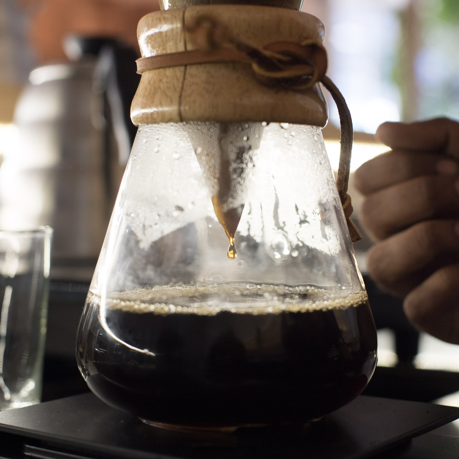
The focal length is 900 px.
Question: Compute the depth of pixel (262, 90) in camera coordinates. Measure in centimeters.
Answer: 37.8 cm.

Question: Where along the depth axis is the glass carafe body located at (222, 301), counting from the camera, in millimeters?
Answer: 387 mm.

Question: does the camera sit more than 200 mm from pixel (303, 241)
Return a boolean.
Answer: True

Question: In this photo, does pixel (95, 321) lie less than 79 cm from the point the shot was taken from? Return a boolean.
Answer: True

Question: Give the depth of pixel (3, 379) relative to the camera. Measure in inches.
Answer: 20.8 in.

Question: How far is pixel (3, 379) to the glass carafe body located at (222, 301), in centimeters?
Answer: 20.0 cm.

